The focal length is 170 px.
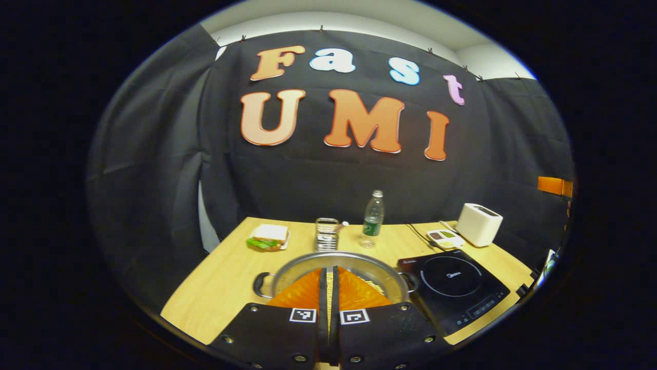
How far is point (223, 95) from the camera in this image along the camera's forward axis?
0.64m

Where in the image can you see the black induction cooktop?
(453,288)

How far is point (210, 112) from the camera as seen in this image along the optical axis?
637 mm

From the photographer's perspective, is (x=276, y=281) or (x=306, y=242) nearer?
(x=276, y=281)

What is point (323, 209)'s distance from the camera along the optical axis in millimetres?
821

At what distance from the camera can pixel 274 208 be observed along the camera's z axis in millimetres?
829

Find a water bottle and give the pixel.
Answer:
[373,220]

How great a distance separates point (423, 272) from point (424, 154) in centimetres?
68.0

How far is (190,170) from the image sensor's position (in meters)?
0.63

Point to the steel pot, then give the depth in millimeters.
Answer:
[336,256], 381 millimeters

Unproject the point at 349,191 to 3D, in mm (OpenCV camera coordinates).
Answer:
(105, 18, 794)

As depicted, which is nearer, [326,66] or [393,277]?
[393,277]

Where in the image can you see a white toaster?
[479,224]

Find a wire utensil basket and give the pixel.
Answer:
[327, 234]

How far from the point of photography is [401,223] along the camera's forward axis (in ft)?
2.78

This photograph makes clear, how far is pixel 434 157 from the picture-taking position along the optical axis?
0.76m

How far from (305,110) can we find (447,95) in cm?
89.3

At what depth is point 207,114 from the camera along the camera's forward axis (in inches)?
24.99

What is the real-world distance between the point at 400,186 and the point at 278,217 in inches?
26.27

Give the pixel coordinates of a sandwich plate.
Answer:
[268, 237]

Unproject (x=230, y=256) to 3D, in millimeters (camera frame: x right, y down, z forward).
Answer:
(-305, 243, 406)

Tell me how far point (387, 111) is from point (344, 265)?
759 mm

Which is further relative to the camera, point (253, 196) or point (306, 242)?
point (253, 196)
